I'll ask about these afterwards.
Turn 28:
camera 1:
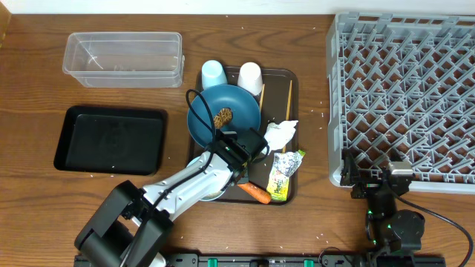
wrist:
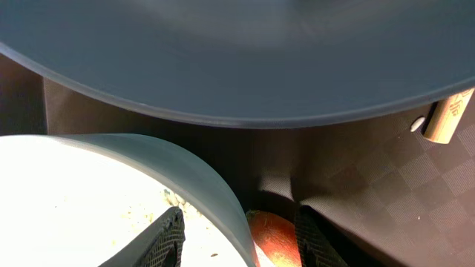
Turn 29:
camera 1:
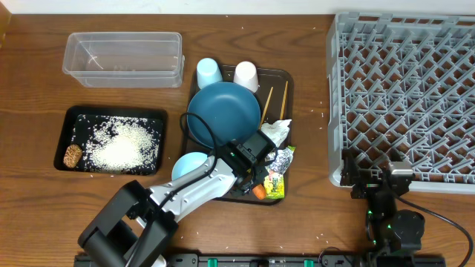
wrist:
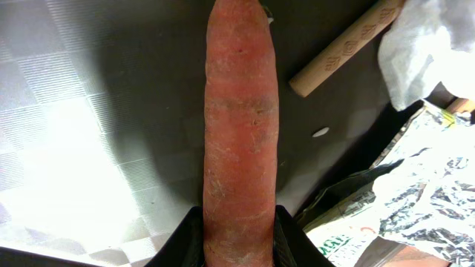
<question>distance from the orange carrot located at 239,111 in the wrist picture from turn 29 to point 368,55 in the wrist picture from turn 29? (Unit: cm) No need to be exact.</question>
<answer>Roughly 5 cm.</answer>
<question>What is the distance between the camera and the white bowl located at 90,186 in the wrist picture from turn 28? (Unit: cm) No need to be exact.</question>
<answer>Roughly 10 cm.</answer>
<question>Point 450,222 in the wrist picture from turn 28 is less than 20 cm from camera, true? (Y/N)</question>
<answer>Y.</answer>
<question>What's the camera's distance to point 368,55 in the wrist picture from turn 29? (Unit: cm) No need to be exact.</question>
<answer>Roughly 9 cm.</answer>
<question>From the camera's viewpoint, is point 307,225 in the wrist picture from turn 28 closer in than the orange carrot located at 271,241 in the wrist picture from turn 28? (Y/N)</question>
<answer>Y.</answer>
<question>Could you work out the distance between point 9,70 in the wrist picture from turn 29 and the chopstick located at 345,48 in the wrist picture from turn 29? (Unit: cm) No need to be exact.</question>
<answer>Roughly 10 cm.</answer>
